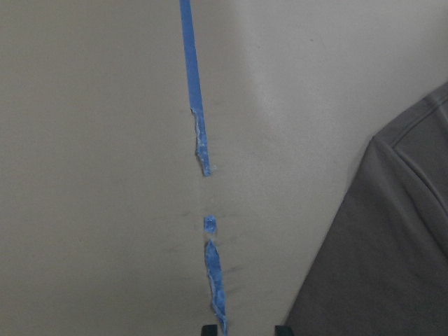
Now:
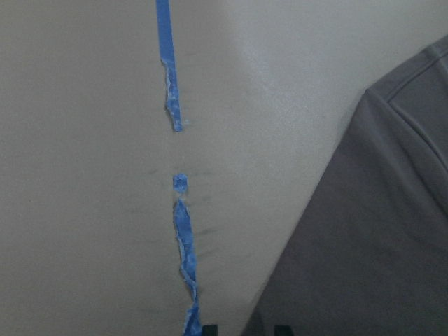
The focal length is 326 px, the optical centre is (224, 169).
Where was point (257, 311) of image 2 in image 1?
out of view
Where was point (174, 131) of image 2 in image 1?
[204, 176]
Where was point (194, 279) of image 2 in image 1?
[224, 313]
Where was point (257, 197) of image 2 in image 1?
[277, 237]
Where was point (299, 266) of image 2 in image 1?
[315, 301]
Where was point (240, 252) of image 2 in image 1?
[263, 288]
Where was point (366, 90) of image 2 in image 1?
[373, 137]
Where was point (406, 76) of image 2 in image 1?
[409, 123]
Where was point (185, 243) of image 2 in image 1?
[216, 280]
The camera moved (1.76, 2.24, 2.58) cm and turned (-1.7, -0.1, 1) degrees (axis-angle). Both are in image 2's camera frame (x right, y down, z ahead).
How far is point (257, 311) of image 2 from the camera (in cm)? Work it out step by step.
Same point in image 1: out of view, so can't triangulate
Depth: about 17.1 cm
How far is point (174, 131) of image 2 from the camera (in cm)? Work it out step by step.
Same point in image 1: (204, 176)
Lens distortion: small
Corrected for the turn = (204, 176) rotated by (1.7, 0.1, -1) degrees = (205, 167)
Shift in y = 167 - 131 = 36 px
Pixels from centre = 167 - 169 = -2 px
Depth = (focal length * move down - pixels from centre * move ahead) / shift = (326 * 2.24 - (-2) * 2.58) / 36 = (730.24 - (-5.16)) / 36 = 735.4 / 36 = 20.4 cm
